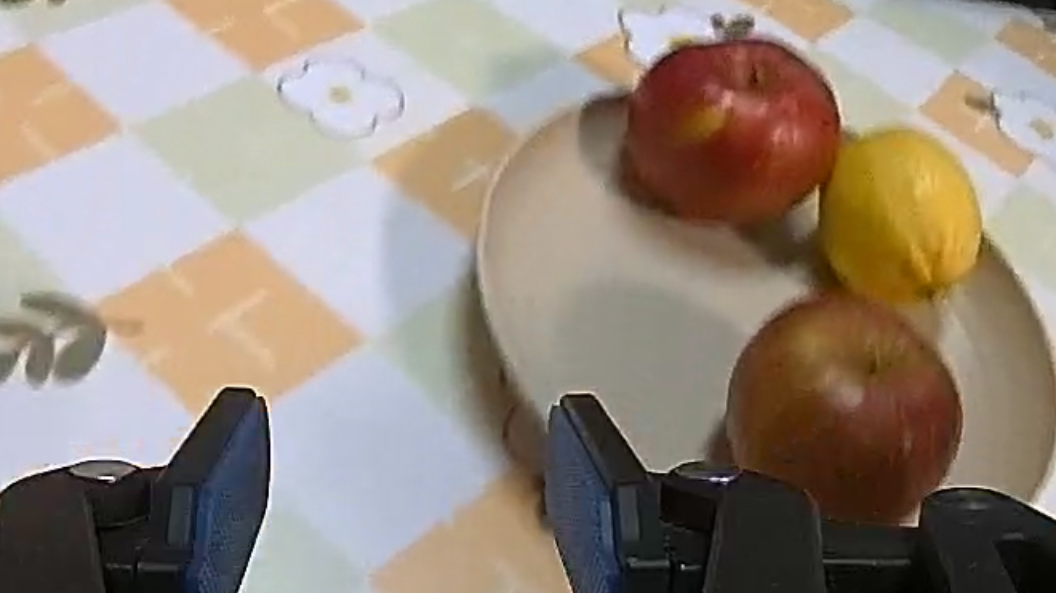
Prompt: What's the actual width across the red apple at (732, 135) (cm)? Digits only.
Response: 7

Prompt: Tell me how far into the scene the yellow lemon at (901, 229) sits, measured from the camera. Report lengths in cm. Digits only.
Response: 35

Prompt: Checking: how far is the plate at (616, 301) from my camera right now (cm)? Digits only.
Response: 36

